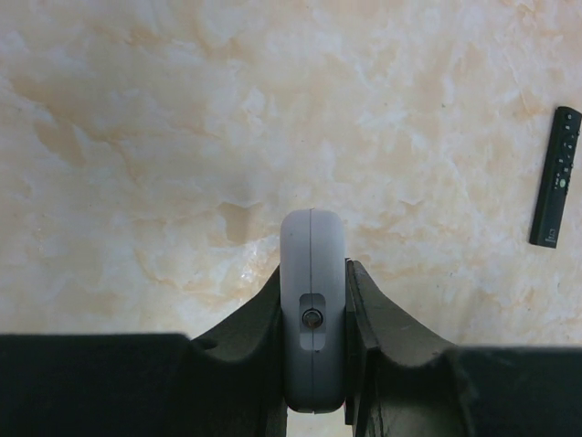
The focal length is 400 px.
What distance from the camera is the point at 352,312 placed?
0.350 feet

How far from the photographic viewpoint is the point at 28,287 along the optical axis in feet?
0.72

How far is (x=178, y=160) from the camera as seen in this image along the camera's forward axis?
0.24 metres

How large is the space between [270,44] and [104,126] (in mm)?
115

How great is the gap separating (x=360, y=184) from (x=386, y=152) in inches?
1.41

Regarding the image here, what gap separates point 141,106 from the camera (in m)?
0.23

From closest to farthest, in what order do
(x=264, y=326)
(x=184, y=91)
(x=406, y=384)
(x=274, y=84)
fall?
(x=406, y=384) < (x=264, y=326) < (x=184, y=91) < (x=274, y=84)

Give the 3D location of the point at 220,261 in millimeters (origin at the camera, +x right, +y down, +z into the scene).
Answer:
(-46, 28, 264)

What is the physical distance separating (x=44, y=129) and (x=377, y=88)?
22.0 cm

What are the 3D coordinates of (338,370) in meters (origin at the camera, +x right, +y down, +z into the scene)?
(0.013, 0.040, 0.102)

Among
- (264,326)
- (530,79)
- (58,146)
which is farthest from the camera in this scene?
(530,79)

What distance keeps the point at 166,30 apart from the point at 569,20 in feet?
1.37

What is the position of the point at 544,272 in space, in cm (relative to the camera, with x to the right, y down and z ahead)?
(29.2, 6.3, 43.1)

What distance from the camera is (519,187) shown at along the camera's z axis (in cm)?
39.2

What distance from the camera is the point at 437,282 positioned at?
356mm

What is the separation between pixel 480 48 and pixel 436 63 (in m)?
0.06

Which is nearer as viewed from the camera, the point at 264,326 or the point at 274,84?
the point at 264,326

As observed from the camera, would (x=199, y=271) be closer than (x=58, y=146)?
No

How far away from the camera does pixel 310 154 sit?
0.28m

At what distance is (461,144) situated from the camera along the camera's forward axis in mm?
348

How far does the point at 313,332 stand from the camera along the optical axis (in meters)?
0.10

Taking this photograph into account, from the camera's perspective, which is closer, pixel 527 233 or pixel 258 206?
pixel 258 206

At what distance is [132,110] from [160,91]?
0.064ft
